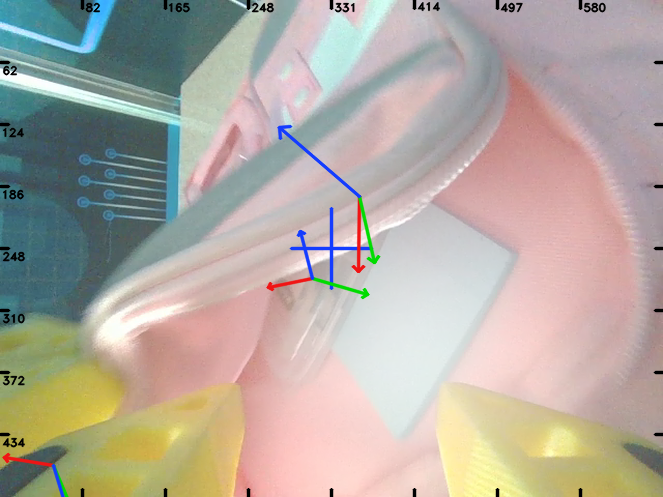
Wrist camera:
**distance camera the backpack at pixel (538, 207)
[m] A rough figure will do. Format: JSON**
{"value_m": 0.13}

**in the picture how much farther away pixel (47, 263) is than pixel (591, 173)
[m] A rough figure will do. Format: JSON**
{"value_m": 0.52}

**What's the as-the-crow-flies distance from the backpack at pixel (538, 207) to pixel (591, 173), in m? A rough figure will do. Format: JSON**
{"value_m": 0.02}

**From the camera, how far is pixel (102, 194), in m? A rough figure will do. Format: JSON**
{"value_m": 0.70}

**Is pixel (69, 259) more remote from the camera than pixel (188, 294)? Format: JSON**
{"value": true}

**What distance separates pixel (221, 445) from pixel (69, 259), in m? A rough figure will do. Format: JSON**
{"value_m": 0.71}

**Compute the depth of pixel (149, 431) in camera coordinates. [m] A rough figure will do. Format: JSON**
{"value_m": 0.07}

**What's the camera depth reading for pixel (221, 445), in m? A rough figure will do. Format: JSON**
{"value_m": 0.08}

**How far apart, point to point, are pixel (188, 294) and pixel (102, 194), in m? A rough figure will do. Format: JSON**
{"value_m": 0.72}

